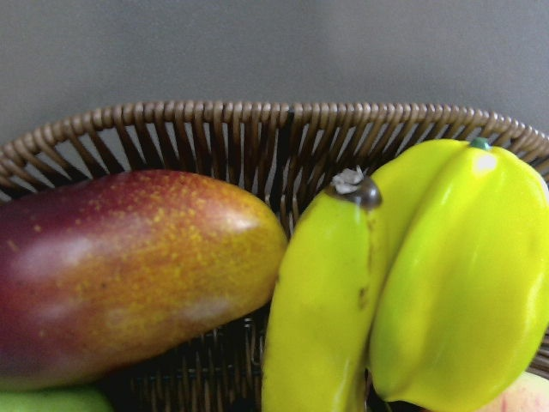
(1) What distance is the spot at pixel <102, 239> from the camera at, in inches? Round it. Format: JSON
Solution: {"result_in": 4}
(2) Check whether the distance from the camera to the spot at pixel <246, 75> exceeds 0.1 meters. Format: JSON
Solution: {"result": true}
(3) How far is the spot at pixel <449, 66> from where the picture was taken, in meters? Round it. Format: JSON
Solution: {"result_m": 0.19}
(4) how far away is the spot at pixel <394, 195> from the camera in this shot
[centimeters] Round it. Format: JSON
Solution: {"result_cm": 11}
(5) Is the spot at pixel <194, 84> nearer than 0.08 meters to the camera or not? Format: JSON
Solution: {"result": false}
